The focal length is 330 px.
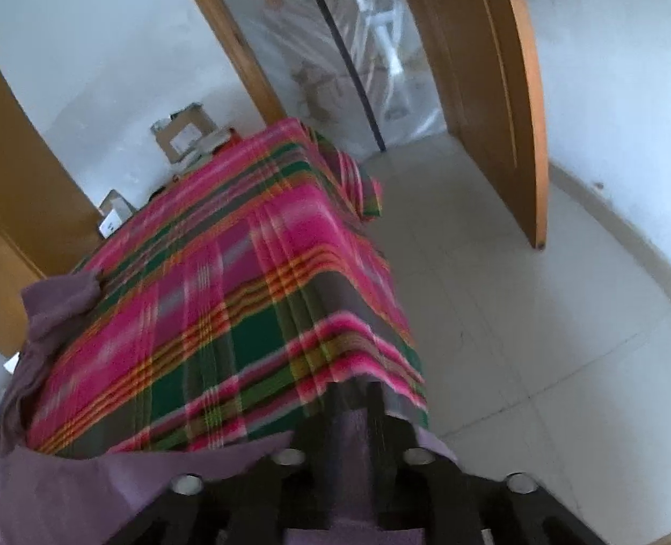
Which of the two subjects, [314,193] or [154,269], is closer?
[314,193]

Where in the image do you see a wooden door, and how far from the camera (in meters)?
(493, 70), 0.758 meters

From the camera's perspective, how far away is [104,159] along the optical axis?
1226 millimetres

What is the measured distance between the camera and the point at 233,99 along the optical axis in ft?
3.999

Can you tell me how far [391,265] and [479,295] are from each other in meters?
0.354

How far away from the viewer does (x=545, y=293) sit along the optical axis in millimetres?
871

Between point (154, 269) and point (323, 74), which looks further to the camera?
point (323, 74)

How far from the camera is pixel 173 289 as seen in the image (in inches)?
11.05

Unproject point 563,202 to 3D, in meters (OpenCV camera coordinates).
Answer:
(0.892, -0.302, 1.068)

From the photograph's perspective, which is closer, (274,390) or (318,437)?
(318,437)

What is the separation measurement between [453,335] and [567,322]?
0.355 m

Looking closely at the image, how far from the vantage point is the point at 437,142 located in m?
1.722

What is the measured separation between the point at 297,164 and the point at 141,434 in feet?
1.007

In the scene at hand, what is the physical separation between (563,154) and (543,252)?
43.8cm

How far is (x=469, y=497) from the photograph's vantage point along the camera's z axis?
0.056 m

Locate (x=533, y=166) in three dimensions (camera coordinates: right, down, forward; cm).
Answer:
(53.8, -30.9, 76.6)

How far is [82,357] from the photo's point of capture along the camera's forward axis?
0.934ft

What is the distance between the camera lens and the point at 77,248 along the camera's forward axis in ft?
3.785
